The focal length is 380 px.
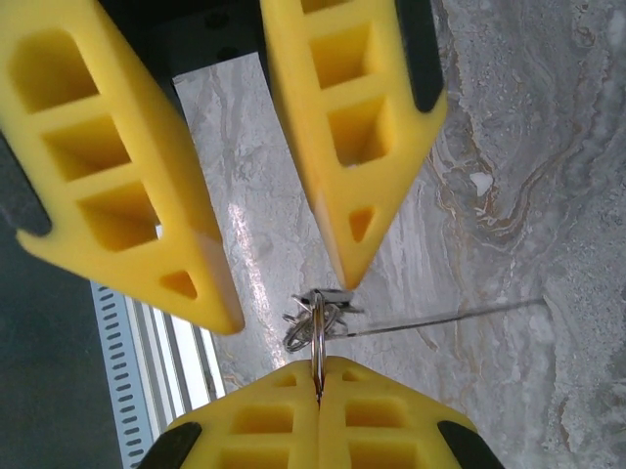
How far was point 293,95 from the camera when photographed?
6.4 cm

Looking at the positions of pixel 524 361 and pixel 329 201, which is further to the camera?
pixel 524 361

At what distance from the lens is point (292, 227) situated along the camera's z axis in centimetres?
38.0

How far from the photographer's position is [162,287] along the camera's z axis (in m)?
0.065

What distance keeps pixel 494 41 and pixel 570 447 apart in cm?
35.7

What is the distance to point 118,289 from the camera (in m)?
0.064

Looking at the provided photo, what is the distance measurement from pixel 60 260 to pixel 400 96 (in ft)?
0.204

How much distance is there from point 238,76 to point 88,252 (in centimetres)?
40.7

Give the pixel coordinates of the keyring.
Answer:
[318, 337]

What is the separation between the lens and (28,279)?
45.2 centimetres

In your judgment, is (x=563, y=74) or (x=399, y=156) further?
(x=563, y=74)

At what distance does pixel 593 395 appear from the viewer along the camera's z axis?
0.296 metres

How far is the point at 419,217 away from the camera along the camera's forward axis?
1.152ft

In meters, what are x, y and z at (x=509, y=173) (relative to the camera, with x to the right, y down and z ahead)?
(0.173, -0.055, 0.338)

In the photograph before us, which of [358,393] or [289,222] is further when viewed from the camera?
[289,222]

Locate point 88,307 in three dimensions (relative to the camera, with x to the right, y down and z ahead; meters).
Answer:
(-0.253, 0.081, 0.425)

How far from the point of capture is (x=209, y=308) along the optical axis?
68mm

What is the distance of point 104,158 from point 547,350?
34.8cm
